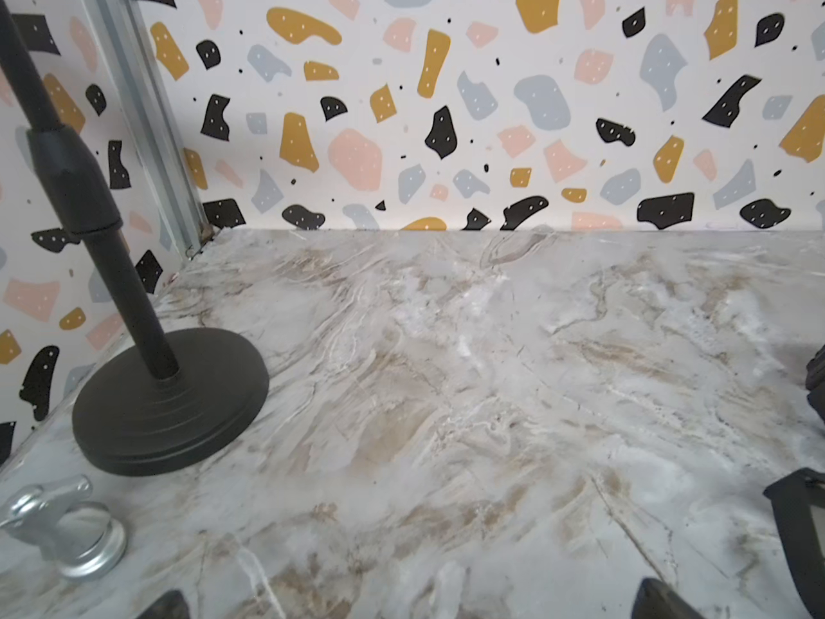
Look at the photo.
| the black stand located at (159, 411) distance from fingertips (inches) | 8 |
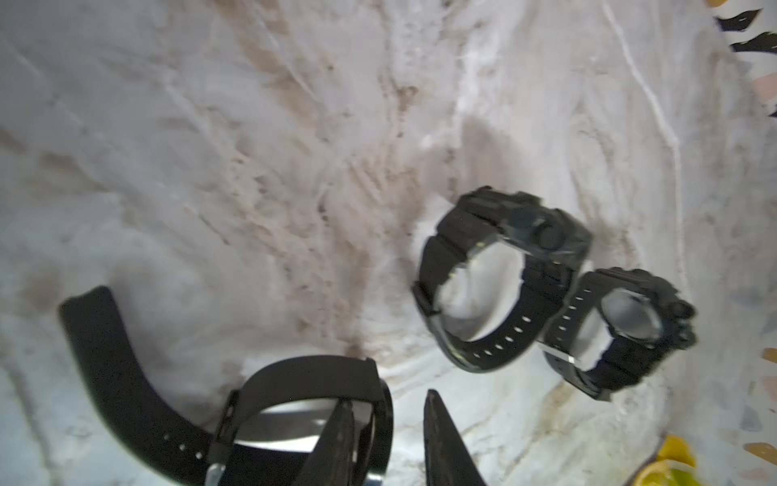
| the chunky black watch located at (489, 216) distance from fingertips (inches) | 3 |
